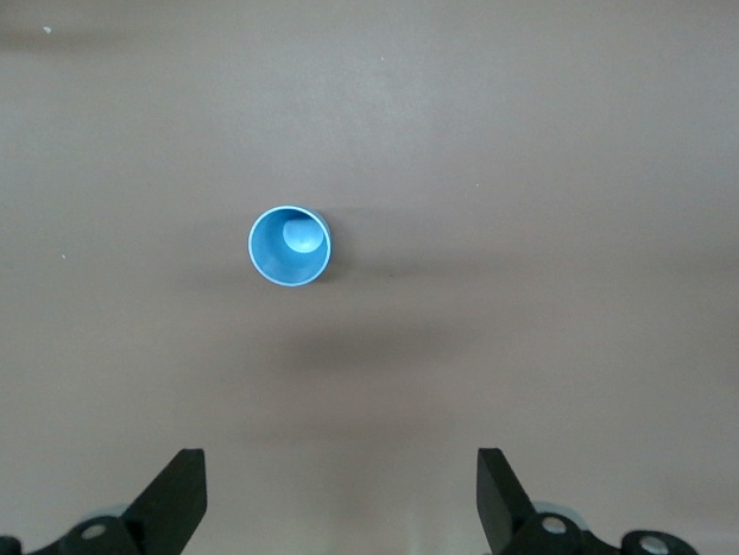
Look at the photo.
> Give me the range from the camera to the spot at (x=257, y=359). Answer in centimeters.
58.1 cm.
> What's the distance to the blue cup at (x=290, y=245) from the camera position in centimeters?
54.1 cm.
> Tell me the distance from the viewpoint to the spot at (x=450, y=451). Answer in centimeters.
61.8 cm.
